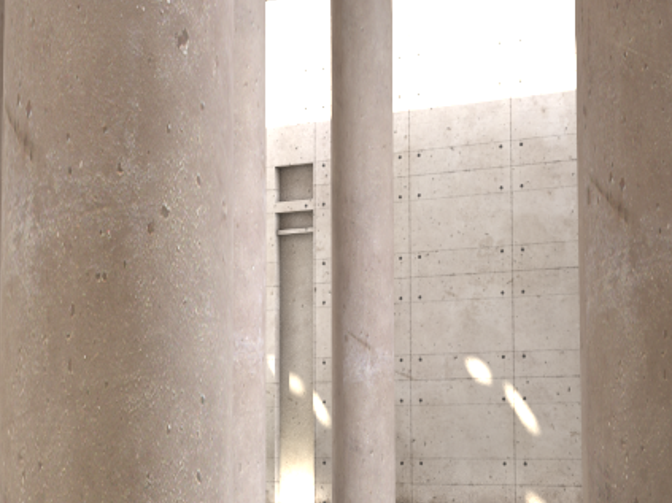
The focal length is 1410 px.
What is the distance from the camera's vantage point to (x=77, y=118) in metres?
4.78

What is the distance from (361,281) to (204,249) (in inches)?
503

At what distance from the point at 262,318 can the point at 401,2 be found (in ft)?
54.5

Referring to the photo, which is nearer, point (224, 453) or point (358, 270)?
point (224, 453)

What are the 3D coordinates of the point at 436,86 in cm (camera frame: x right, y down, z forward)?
(207, -340, 2912)

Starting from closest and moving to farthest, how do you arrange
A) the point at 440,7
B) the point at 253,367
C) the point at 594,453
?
the point at 594,453
the point at 253,367
the point at 440,7

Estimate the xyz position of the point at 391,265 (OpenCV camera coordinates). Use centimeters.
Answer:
(71, 18, 1789)

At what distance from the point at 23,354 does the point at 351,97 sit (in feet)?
44.0

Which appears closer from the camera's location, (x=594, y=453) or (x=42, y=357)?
(x=42, y=357)

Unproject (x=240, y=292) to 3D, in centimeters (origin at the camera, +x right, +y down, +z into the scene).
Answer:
(-96, 42, 1445)

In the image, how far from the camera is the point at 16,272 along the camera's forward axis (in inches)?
191

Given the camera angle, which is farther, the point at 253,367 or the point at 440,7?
the point at 440,7

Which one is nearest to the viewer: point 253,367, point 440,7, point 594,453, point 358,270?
point 594,453

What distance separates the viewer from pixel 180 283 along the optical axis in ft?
15.7

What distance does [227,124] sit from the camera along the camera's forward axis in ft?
16.7

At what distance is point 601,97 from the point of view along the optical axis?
252 inches

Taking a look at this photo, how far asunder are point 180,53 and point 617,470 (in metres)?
2.74

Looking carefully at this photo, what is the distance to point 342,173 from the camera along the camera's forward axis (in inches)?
705

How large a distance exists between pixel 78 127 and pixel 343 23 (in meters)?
13.6

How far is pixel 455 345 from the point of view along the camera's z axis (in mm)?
28273

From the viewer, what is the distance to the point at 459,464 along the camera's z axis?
27944mm

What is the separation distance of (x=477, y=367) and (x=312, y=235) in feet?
16.5

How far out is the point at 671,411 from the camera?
6077 millimetres
